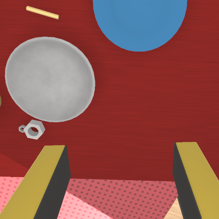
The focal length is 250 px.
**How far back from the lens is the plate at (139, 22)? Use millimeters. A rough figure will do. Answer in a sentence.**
The plate at (139, 22) appears at a camera distance of 409 mm.

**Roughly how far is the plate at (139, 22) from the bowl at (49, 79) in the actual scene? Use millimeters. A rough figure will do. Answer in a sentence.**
The actual distance between the plate at (139, 22) and the bowl at (49, 79) is close to 189 mm.

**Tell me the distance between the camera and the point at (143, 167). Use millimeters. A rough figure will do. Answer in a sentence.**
In this image, the depth of the point at (143, 167) is roughly 530 mm.

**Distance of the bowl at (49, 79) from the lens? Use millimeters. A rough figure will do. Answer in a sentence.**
The estimated depth of the bowl at (49, 79) from the camera is 456 mm.

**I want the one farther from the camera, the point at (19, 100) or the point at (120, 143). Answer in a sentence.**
As for the point at (19, 100) and the point at (120, 143), the farther away is the point at (120, 143).

